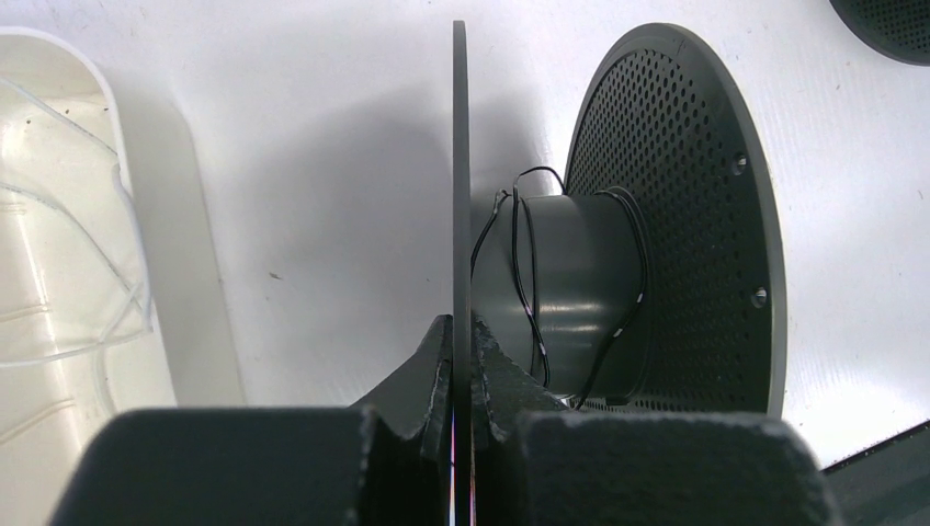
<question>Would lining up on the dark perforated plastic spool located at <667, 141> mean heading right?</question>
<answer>Yes.</answer>
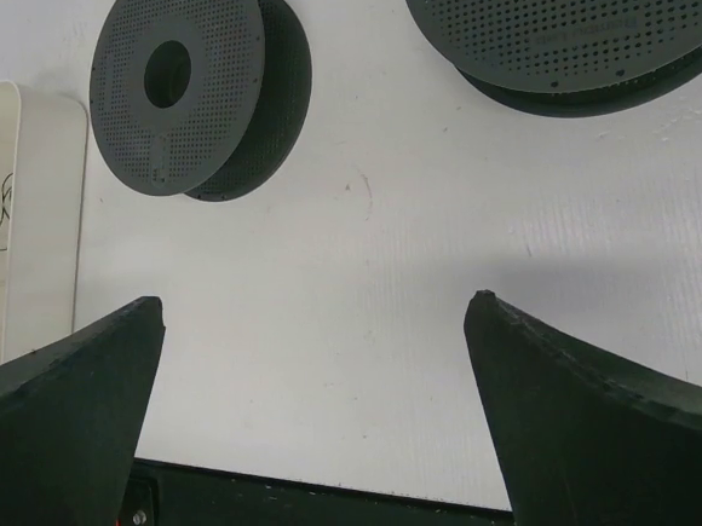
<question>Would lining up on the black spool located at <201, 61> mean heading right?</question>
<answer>No.</answer>
